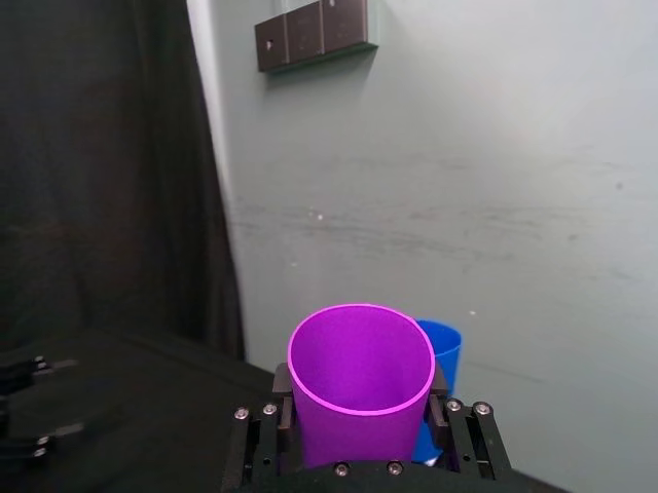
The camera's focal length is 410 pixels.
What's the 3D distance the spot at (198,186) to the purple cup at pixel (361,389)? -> 33.7 inches
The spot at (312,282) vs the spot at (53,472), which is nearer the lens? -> the spot at (53,472)
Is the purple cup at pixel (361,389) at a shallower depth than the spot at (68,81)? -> yes
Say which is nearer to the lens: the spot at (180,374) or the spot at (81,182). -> the spot at (180,374)
